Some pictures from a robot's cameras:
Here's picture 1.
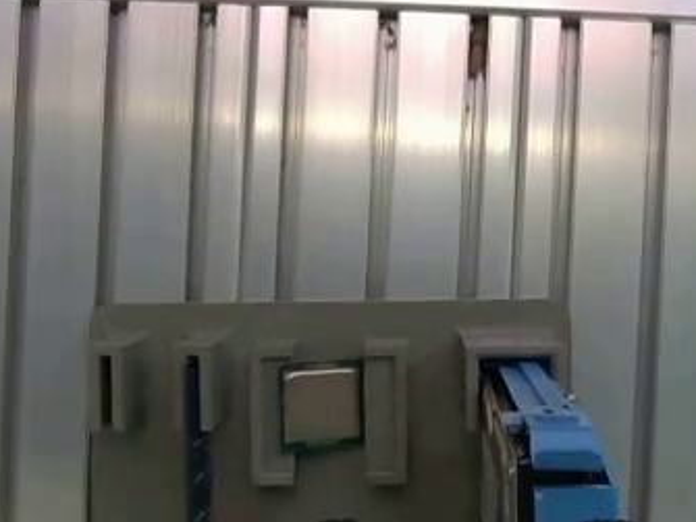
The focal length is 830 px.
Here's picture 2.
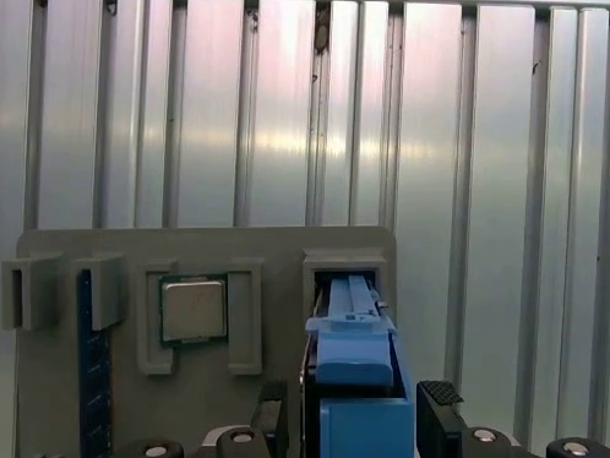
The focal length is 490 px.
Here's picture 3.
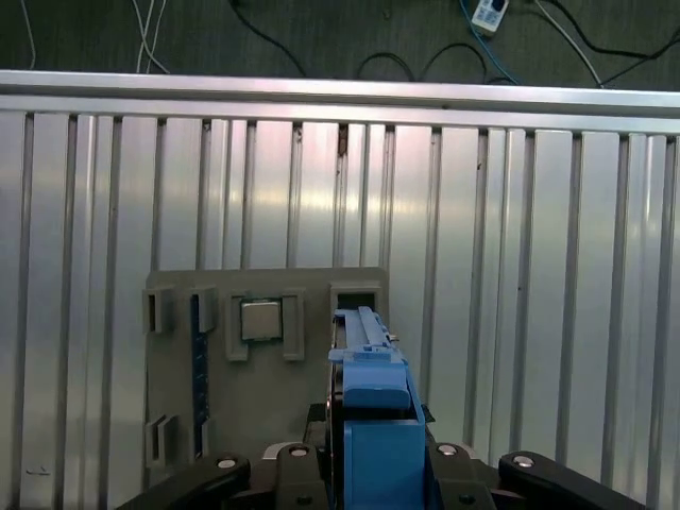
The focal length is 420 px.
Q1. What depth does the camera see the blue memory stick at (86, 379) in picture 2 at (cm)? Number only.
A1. 24.7

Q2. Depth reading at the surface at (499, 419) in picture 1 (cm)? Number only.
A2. 24.8

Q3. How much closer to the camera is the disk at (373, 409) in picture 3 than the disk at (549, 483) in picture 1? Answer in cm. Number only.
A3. 8.5

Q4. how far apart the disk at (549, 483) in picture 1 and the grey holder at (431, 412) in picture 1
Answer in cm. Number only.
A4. 15.3

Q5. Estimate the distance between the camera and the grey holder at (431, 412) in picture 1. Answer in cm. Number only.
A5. 35.3

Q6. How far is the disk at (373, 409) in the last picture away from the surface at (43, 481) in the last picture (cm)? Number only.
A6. 40.5

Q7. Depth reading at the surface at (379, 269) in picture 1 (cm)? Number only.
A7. 36.6

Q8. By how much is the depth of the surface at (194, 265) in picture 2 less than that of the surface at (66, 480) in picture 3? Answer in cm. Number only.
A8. 10.9

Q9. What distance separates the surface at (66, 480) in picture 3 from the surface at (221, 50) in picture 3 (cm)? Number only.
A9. 116.7

